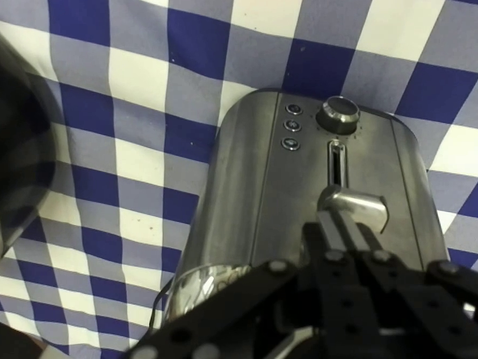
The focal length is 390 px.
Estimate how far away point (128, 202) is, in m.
0.386
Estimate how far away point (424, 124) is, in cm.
29.6
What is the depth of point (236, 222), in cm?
19.6
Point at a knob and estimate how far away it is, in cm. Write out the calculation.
Pixel: (339, 112)
Edges: (322, 107), (356, 124)
Span in pixels = √((356 − 322)² + (124 − 107)²) = 38 px
True span ≈ 2.4 cm
Distance = focal length × true span ÷ span in pixels = 390 × 2.4 ÷ 38 = 24.6 cm
